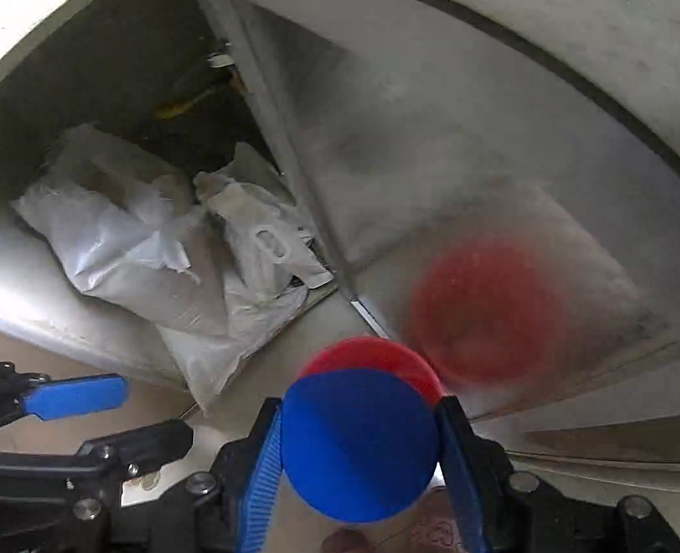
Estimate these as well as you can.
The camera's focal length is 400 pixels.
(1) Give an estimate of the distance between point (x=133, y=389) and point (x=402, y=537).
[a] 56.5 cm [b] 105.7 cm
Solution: [a]
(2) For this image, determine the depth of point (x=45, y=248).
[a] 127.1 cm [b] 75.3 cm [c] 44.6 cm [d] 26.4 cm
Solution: [c]
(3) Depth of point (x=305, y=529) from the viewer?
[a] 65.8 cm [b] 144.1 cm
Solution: [a]
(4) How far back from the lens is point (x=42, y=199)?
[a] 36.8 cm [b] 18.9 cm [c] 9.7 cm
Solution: [a]
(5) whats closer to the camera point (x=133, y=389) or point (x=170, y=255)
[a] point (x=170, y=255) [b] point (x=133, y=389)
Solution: [a]
